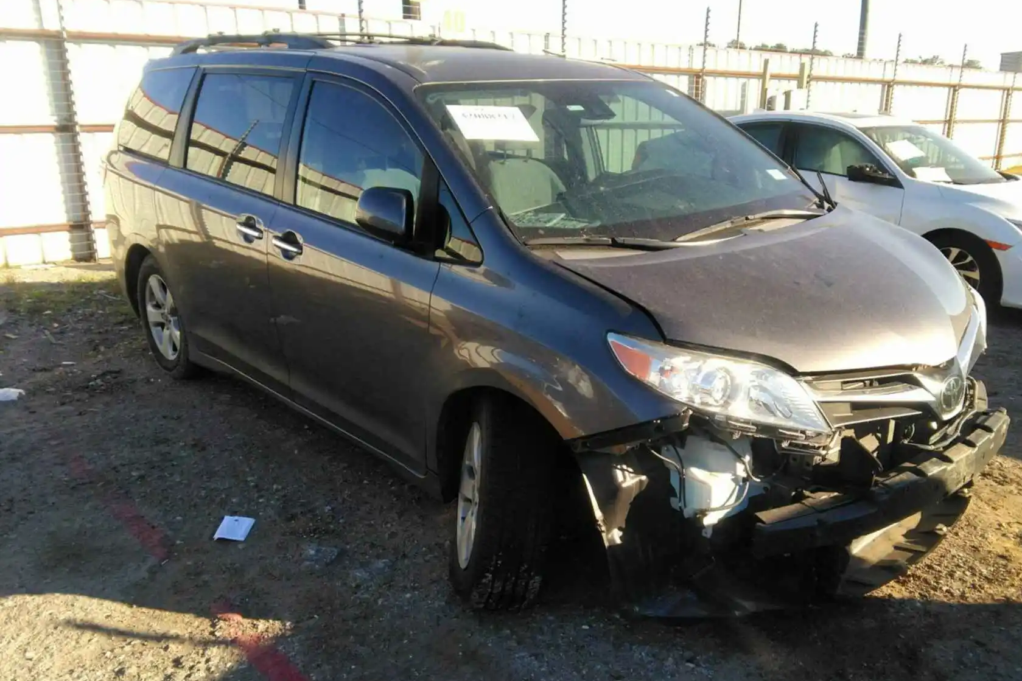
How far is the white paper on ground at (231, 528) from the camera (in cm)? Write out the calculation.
Endpoints: (213, 538), (254, 520)
True span ≈ 19.0 cm
Span in pixels = √((254 - 213)² + (538 - 520)²) = 45 px
Focal length ≈ 890 px
Distance from the camera = focal length × true span / span in pixels = 890 × 19.0 / 45 = 375.8 cm
